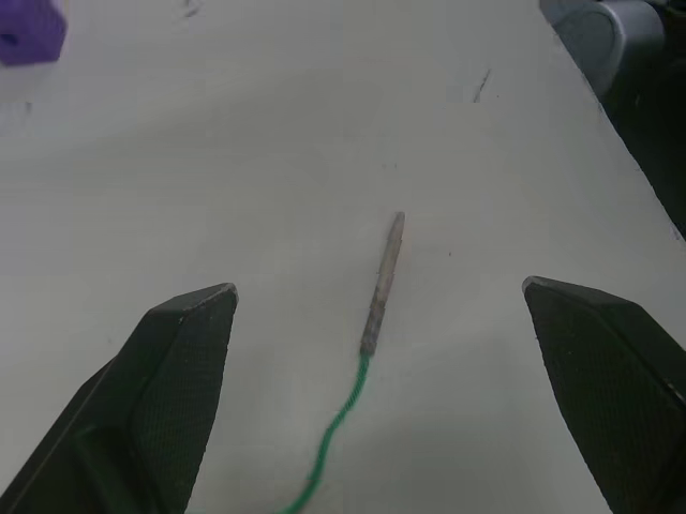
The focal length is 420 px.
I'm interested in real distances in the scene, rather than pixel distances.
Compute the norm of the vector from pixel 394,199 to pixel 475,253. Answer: about 3.7 cm
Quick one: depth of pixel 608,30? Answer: about 33.6 cm
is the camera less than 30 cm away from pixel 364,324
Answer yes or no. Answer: yes
